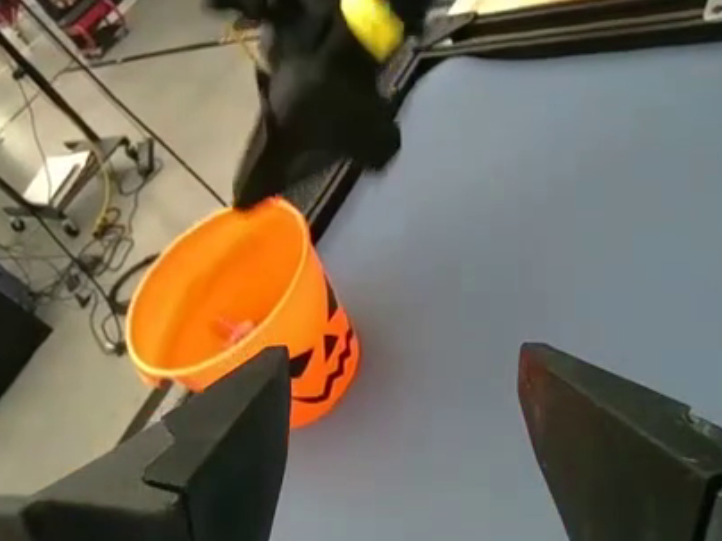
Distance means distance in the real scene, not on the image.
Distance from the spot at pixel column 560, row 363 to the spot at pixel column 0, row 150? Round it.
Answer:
4.0m
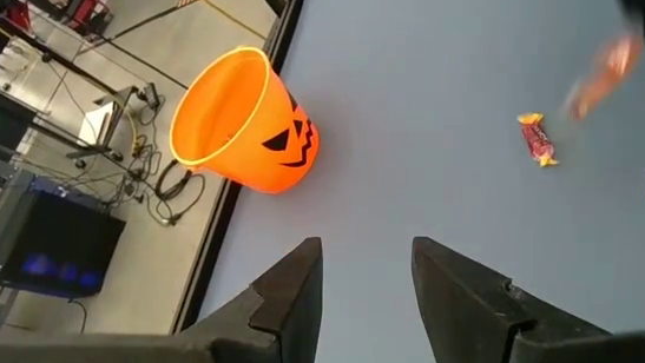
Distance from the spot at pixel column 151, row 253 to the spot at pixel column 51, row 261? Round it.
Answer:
0.5m
